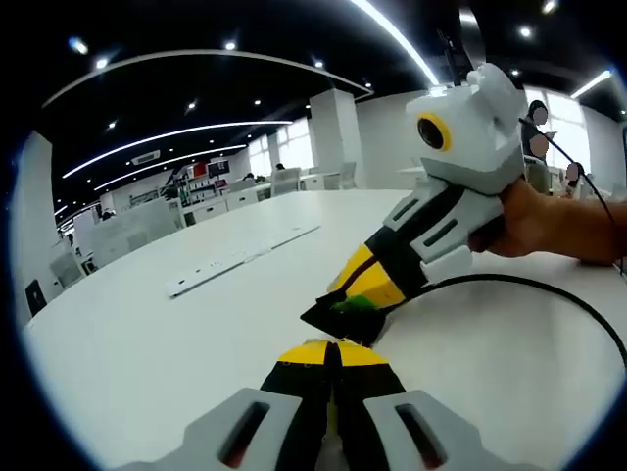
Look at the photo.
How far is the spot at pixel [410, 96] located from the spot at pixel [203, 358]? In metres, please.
Estimated: 5.59 m.

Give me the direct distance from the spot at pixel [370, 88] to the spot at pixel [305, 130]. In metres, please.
They're about 2.45 m apart.

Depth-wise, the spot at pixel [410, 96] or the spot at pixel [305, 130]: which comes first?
the spot at pixel [410, 96]

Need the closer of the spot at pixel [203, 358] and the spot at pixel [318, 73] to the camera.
Pretty sure it's the spot at pixel [203, 358].

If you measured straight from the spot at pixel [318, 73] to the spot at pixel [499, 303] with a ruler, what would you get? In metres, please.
Estimated: 4.41 m.

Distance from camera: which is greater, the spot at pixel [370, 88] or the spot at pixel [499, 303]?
The spot at pixel [370, 88] is further.

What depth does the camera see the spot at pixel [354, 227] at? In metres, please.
Approximately 0.38 m.

